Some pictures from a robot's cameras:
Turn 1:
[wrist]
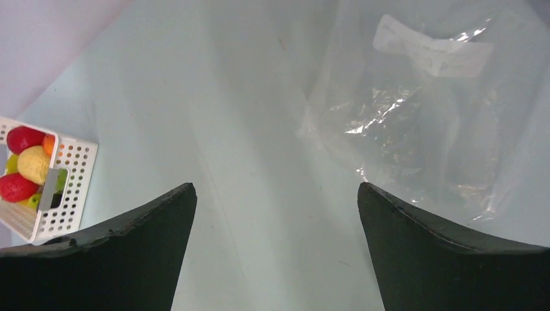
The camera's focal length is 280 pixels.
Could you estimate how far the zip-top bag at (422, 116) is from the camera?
It's roughly 30.6 cm from the lens.
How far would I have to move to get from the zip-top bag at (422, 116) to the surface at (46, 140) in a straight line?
70.9 cm
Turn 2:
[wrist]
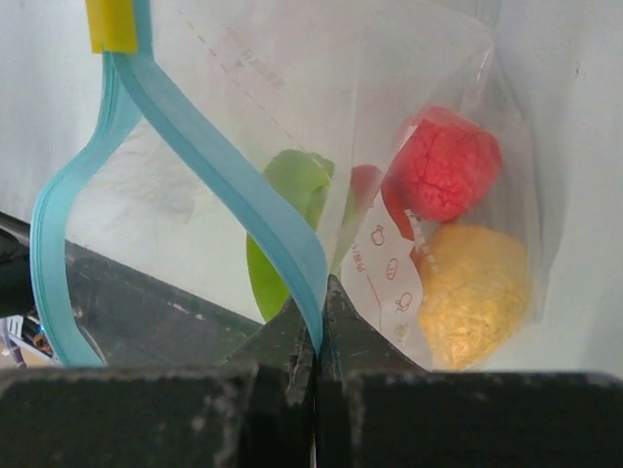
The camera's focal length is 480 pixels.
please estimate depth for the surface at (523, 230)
Roughly 30.3 cm from the viewpoint.
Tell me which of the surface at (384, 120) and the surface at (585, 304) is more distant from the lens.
The surface at (384, 120) is more distant.
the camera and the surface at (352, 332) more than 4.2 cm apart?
Yes
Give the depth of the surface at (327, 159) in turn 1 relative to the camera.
Maybe 35.2 cm.
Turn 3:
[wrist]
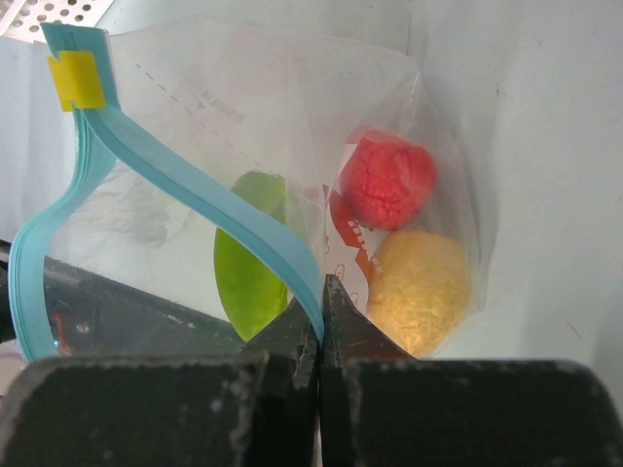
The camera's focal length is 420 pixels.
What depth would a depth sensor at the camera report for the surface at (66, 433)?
Roughly 3.1 cm from the viewpoint.
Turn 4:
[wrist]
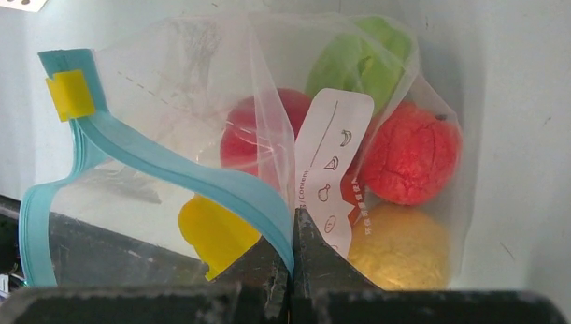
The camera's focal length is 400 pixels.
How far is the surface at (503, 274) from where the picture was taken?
That's 28.1 cm.
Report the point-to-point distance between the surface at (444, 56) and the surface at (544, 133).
~8.5 cm
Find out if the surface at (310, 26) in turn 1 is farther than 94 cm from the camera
No
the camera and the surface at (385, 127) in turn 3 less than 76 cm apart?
Yes
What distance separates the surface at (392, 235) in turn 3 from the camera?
Estimated at 27.8 cm.
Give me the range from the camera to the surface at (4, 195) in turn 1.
Its depth is about 59.1 cm.
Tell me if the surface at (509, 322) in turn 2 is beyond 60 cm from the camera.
No
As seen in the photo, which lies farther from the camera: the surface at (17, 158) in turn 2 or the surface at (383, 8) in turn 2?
The surface at (17, 158) in turn 2 is further away.
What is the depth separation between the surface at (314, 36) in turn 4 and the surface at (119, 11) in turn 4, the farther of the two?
The surface at (119, 11) in turn 4 is farther by 9.8 cm.
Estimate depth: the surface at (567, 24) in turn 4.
I'd estimate 25.2 cm.
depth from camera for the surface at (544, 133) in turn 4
Looks like 26.2 cm.
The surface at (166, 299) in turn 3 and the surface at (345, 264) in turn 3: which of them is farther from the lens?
The surface at (166, 299) in turn 3, by depth.
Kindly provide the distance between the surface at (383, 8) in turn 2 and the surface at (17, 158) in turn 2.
About 44.8 cm, straight-line.
